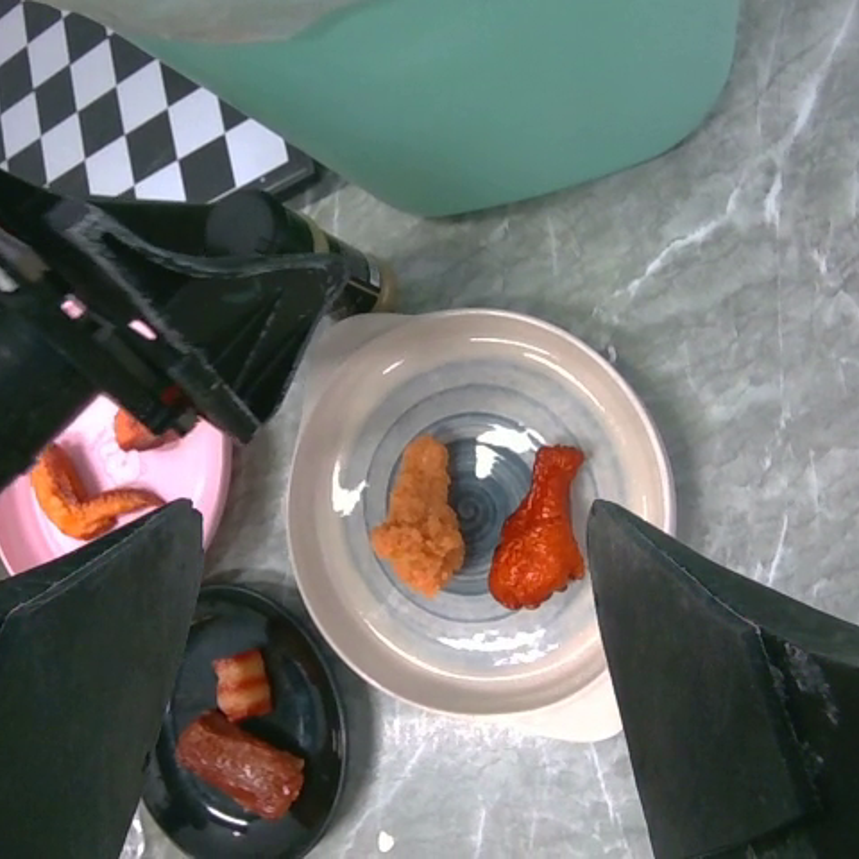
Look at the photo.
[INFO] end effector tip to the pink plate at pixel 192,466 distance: 29 centimetres
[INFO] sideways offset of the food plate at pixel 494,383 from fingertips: 4 centimetres to the right
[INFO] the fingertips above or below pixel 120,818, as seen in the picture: above
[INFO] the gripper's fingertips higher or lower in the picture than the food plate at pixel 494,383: lower
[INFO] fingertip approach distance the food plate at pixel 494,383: 15 centimetres
